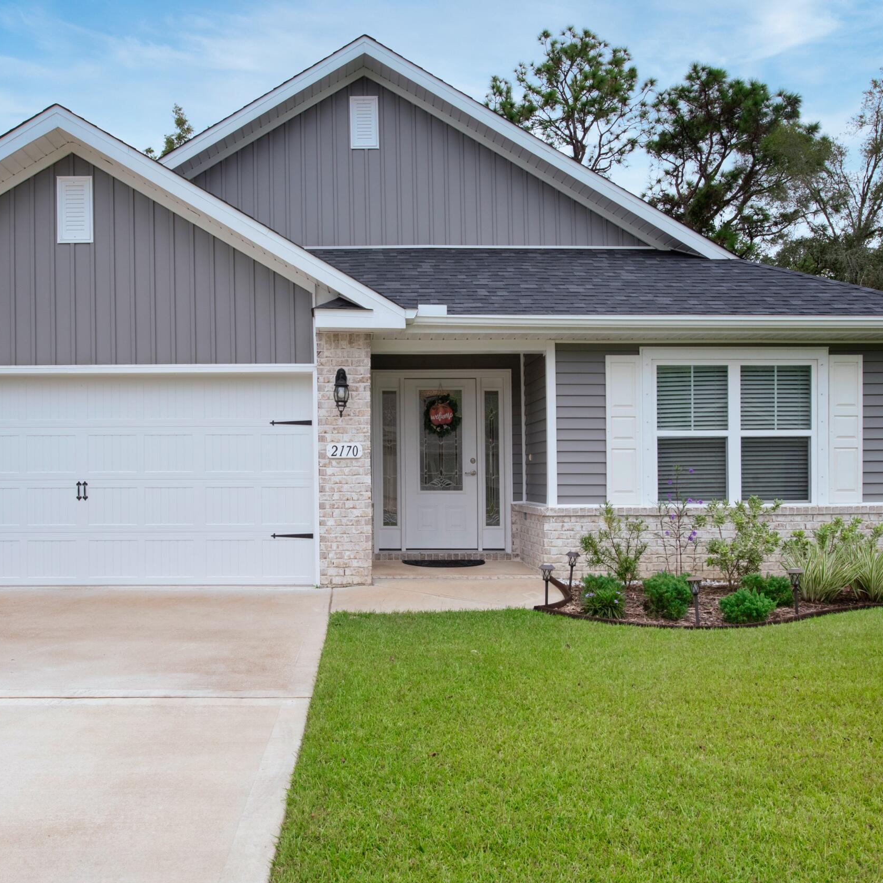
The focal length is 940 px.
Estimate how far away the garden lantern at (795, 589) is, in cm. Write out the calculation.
Edges: (788, 568), (798, 615)
Physical size ≈ 39.3 cm
Apparent size = √((798 - 788)² + (615 - 568)²) = 48 px
Distance = focal length × physical size / apparent size = 940 × 39.3 / 48 = 769.6 cm
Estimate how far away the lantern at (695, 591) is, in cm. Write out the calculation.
Edges: (698, 576), (695, 627)
Physical size ≈ 38.3 cm
Apparent size = √((698 - 695)² + (627 - 576)²) = 51 px
Distance = focal length × physical size / apparent size = 940 × 38.3 / 51 = 705.9 cm
